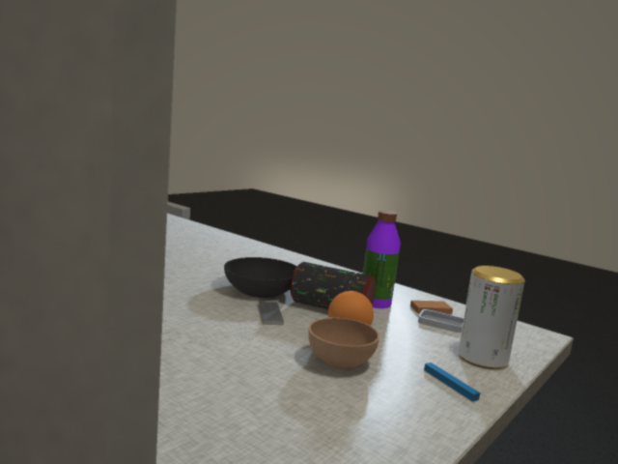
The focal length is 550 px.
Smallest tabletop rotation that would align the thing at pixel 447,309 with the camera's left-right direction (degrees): 10
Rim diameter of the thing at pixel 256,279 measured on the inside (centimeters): 13
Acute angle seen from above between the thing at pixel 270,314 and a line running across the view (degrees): 79
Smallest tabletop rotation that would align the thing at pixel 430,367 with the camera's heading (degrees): 33
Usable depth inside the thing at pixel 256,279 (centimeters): 4
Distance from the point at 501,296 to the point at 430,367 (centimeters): 13
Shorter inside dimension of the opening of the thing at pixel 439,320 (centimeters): 4
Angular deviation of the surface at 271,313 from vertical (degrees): 90
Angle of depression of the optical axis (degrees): 13
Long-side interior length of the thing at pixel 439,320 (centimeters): 6
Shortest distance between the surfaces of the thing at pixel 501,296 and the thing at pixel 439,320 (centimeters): 5
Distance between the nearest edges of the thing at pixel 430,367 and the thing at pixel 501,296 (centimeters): 6
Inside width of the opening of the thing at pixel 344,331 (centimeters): 8
